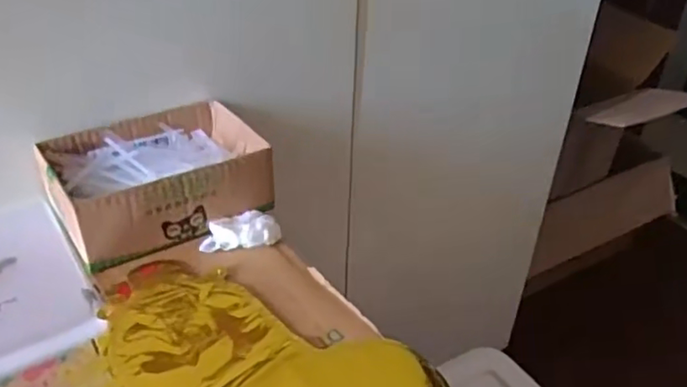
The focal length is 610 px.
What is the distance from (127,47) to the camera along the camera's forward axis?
2.275 ft

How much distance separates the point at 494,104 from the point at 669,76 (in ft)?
6.087

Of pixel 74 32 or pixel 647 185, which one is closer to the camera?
pixel 74 32

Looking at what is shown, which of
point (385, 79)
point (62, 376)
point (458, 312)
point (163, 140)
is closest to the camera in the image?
point (62, 376)

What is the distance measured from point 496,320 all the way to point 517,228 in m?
0.201

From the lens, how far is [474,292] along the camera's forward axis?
1.191 metres

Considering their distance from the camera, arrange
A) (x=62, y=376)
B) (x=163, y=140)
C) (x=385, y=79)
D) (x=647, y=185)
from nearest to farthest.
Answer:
(x=62, y=376), (x=163, y=140), (x=385, y=79), (x=647, y=185)

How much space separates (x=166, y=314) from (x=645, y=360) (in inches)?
62.52

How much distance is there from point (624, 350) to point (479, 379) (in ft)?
3.322

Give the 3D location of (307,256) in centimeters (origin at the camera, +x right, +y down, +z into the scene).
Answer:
(-5.2, 9.1, 89.0)

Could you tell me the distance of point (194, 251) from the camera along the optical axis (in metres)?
0.542

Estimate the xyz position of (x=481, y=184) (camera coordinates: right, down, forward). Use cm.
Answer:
(25.7, -1.6, 113.3)

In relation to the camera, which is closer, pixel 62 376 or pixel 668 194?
pixel 62 376

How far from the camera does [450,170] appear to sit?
3.693ft

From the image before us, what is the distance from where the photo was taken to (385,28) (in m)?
1.042

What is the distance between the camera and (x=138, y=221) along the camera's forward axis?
0.519 metres

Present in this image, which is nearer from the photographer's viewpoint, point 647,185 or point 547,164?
point 547,164

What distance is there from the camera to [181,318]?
18.37 inches

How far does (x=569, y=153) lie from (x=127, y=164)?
1.130 metres

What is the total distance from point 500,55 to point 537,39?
6.6 centimetres

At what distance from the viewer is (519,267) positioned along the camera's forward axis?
47.68 inches

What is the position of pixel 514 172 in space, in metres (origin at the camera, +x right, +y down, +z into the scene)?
(0.315, -0.038, 1.124)

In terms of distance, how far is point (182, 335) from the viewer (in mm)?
453
